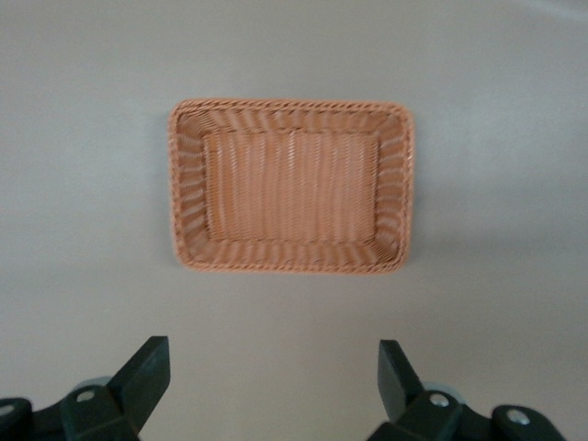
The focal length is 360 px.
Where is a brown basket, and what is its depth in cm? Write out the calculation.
Location: (292, 186)
Edge pixels: (171, 183), (411, 188)
Apparent span = √((411 - 171)² + (188 - 183)²) = 240 px
True span ≈ 34.4 cm
Distance from the camera = focal length · true span / apparent span = 360 · 34.4 / 240 = 51.6 cm
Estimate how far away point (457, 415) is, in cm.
9.8
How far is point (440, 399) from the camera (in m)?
0.104
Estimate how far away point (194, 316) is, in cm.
60.1
